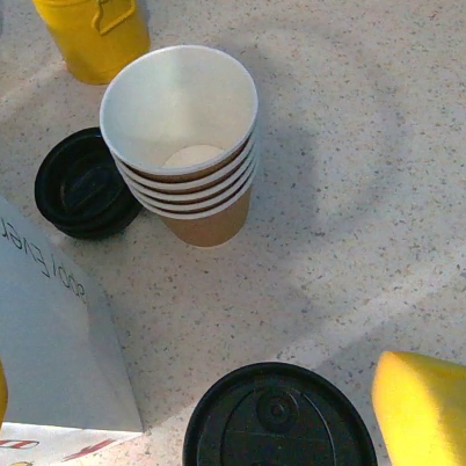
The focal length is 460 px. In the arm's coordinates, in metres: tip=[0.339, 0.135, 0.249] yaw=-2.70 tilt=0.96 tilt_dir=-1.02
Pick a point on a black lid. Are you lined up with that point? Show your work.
Black lid: pixel (274, 422)
Where the gripper would land if lowered vertically: (235, 418)
Offset right in the picture: about 0.018 m
Offset up in the picture: about -0.002 m
Picture right, in the arm's axes = (cos(yaw), sin(yaw)) = (cos(-2.70), sin(-2.70)) = (-0.904, -0.427)
Picture up, in the arm's axes = (-sin(yaw), cos(yaw)) = (0.427, -0.904)
Move = offset right * picture right + offset up * picture up = 0.018 * (-0.904, -0.427) + (-0.002) * (0.427, -0.904) = (-0.017, -0.006) m
Target = tip + move = (0.339, 0.135) + (-0.017, -0.006) = (0.322, 0.129) m
Length of the move = sqrt((-0.017)^2 + (-0.006)^2) = 0.018 m
Lined up (within 0.02 m)? 0.018 < 0.02, so yes
